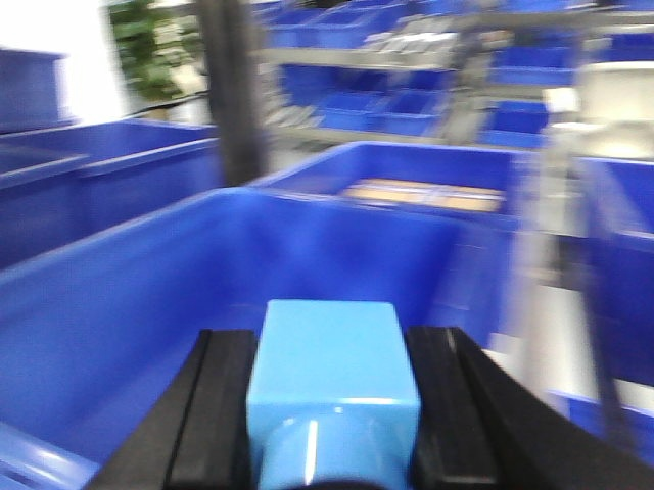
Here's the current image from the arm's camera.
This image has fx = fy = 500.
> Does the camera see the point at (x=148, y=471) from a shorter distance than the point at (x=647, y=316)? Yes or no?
yes
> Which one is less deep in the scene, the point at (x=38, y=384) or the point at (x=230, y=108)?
The point at (x=38, y=384).
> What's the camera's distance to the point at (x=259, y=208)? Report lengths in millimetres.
621 mm, roughly.
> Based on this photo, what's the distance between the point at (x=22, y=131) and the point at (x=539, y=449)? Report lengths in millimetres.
The distance is about 1305 mm.
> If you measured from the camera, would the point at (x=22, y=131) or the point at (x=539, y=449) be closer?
It's the point at (x=539, y=449).
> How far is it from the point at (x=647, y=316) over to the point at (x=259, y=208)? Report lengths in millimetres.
Straight line: 438 mm.
